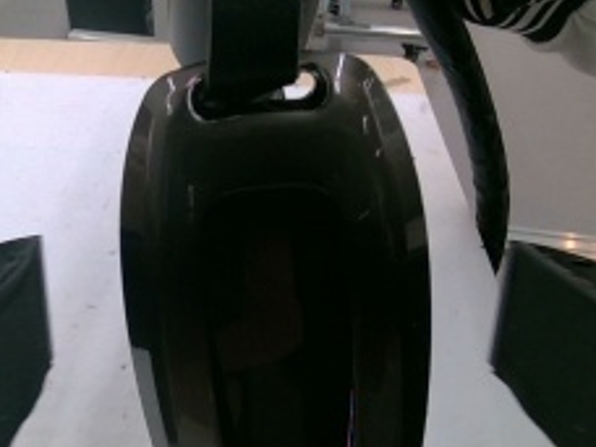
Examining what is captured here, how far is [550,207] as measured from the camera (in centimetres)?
146.7

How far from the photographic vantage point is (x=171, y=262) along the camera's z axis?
0.084 m

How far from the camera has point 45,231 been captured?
1.091 ft

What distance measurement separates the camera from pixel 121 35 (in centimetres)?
199.0

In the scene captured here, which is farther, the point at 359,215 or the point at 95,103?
the point at 95,103

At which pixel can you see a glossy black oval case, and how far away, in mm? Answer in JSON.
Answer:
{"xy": [275, 320], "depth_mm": 91}

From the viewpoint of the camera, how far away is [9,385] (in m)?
0.077

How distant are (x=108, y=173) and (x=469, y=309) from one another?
0.245 m

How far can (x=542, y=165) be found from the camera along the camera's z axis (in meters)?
1.604

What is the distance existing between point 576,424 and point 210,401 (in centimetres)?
5.4

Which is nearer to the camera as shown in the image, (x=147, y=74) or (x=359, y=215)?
(x=359, y=215)

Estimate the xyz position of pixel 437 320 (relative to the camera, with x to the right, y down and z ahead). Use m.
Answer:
(0.072, 0.051, 0.313)

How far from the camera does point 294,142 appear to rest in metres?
0.086

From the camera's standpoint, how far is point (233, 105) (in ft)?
0.277

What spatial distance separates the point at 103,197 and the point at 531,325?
316mm

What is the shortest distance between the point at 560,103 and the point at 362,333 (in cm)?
199.6

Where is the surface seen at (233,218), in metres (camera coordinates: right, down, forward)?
(-0.010, -0.001, 0.086)

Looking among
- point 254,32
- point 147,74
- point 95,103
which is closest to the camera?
point 254,32
